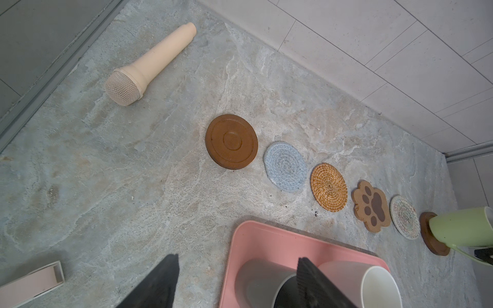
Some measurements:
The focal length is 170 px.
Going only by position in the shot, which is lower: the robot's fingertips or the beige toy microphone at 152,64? the robot's fingertips
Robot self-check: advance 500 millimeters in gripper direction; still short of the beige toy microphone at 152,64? nope
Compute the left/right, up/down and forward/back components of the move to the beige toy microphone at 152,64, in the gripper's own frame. left 6.1 inches, then up 3.7 inches, then forward 11.1 inches
